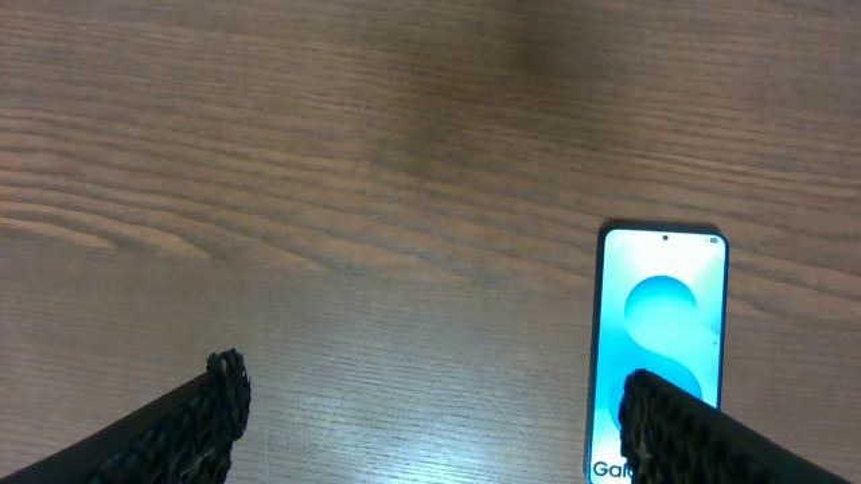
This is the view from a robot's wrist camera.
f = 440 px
> What distance is the phone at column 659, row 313 from the robot's fingertips?
(a) 6 in
(b) 13 in
(c) 4 in
(d) 8 in
d
